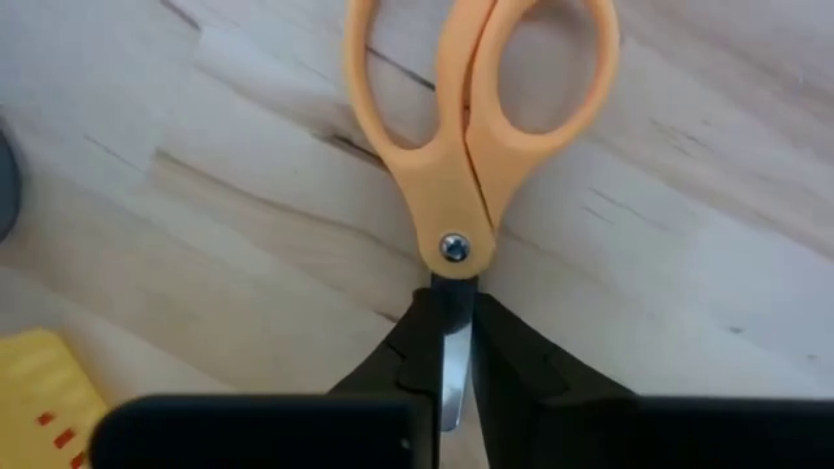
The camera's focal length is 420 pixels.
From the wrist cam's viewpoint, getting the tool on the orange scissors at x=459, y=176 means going up.
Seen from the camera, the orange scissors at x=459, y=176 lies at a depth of 8 cm.
